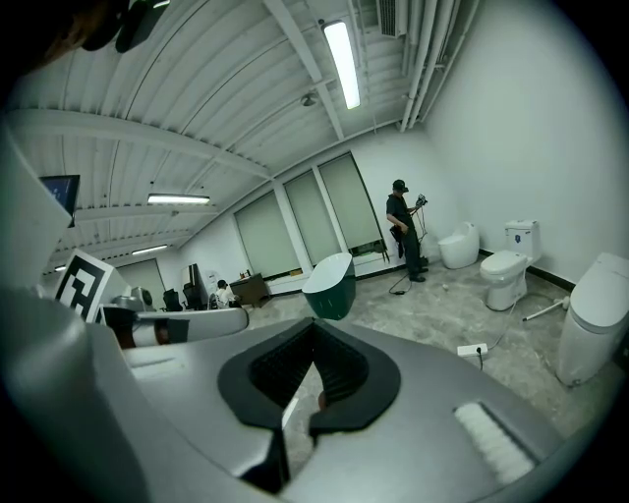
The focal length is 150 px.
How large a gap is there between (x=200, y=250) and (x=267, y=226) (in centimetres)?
285.3

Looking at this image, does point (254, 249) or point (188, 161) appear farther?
point (254, 249)

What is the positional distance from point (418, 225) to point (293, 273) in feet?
8.96

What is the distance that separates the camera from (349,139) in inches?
98.95

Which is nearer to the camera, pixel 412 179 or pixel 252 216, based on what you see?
pixel 412 179

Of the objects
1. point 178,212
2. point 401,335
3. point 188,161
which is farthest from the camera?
point 178,212

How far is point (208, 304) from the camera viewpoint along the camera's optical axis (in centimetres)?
238.4

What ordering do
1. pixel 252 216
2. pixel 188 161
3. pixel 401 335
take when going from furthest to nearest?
pixel 252 216
pixel 188 161
pixel 401 335

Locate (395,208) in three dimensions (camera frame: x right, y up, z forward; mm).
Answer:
(1120, 527, 1879)

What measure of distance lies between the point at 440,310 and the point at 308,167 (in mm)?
3184

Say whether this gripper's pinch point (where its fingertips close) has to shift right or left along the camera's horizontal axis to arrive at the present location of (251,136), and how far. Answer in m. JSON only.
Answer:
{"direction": "left", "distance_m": 0.915}

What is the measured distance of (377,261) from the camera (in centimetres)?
268.0

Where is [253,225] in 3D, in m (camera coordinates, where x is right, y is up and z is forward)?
(-1.544, 0.536, 3.551)

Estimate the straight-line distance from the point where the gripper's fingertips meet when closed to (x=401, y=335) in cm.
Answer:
149.4

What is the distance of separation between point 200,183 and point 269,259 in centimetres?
224.1

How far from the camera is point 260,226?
348.0 centimetres

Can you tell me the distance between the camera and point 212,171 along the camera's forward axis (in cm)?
209.3

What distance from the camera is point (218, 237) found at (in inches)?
149.55

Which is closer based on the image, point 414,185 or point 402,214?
point 402,214

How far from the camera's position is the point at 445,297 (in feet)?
4.24

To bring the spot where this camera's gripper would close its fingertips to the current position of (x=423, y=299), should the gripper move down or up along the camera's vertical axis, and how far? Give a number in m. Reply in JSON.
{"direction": "down", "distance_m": 0.566}

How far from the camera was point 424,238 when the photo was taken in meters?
2.33

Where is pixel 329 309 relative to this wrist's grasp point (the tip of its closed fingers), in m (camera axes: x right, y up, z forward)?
(0.188, -0.709, 1.597)

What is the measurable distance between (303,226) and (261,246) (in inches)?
46.95

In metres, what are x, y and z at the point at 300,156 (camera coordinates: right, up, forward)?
(-0.284, 1.776, 2.660)

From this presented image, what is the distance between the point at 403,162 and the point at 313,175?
178.5 centimetres

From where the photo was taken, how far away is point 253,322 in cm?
244.5
